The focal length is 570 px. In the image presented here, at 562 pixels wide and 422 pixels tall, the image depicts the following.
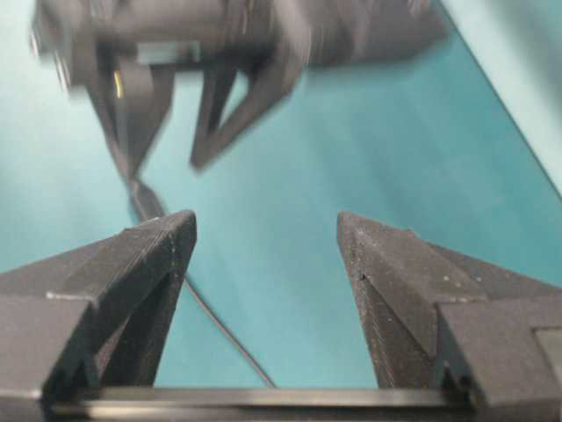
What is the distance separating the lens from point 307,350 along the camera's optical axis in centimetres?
42.1

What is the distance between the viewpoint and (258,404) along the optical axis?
0.224 feet

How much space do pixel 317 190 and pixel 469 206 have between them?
137mm

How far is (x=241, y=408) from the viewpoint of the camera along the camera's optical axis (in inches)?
2.68

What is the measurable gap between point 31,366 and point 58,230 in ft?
1.080

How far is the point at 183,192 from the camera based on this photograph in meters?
0.421

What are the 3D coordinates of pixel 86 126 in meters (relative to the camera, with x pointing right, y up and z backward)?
(-0.136, 0.066, -0.408)

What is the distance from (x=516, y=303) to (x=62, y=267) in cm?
6.9

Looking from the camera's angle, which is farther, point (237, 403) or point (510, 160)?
point (510, 160)

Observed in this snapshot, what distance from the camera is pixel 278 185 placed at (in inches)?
17.91

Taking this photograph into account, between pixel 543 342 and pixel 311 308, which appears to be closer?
pixel 543 342

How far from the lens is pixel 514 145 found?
517 mm

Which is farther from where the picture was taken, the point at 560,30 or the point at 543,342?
the point at 560,30

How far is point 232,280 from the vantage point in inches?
16.30

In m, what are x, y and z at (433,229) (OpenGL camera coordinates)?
(0.132, -0.009, -0.482)

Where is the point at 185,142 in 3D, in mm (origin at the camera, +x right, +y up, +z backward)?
(-70, 58, -434)

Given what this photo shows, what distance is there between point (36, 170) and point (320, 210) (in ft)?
0.702

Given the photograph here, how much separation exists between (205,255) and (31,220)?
0.387 ft

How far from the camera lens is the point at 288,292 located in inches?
16.91

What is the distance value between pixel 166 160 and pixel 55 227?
94mm

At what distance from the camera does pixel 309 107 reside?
0.489m
